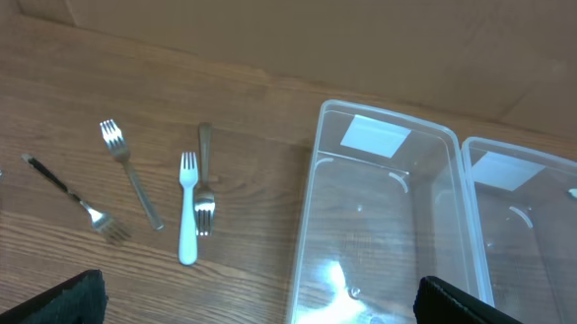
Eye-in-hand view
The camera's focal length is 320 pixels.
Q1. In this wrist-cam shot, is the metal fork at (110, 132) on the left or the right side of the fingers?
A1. left

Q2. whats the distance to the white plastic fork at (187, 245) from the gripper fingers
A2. about 314mm

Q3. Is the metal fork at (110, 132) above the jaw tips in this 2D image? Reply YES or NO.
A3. YES

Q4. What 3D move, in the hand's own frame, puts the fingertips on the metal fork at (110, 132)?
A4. left by 219mm, then down by 76mm, then forward by 369mm

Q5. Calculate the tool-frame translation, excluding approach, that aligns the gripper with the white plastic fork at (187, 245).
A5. left by 91mm, then down by 178mm

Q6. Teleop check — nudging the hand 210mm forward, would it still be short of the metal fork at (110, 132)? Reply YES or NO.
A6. YES

